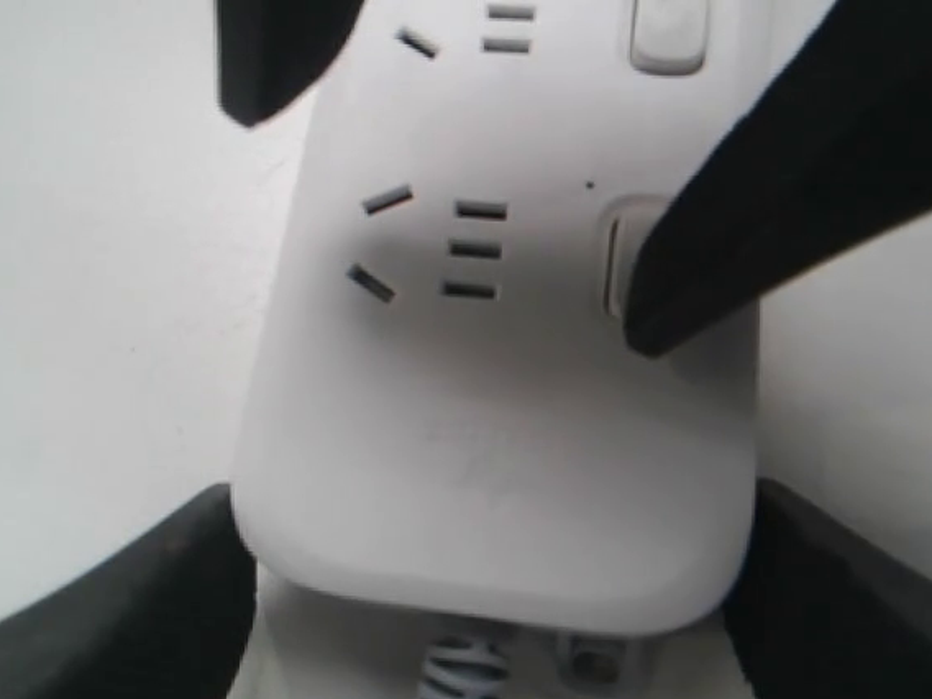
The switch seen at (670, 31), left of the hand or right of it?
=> right
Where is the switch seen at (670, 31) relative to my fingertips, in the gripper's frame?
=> right: 27 mm, up: 75 mm, forward: 37 mm
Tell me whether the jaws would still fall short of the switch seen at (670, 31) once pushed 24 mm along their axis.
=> yes
